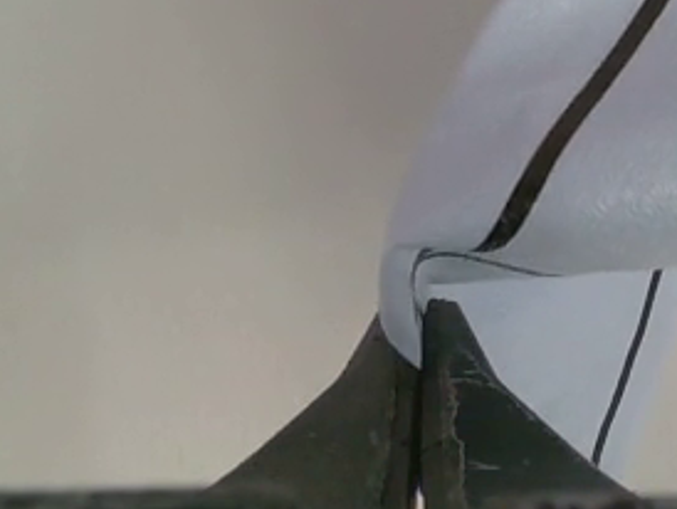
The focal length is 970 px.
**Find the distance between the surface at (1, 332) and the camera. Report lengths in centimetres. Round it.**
31 centimetres

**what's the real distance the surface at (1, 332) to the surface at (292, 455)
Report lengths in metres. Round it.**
0.24 metres

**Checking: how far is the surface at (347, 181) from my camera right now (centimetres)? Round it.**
28 centimetres

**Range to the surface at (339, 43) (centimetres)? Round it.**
29 centimetres

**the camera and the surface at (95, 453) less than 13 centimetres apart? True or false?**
false

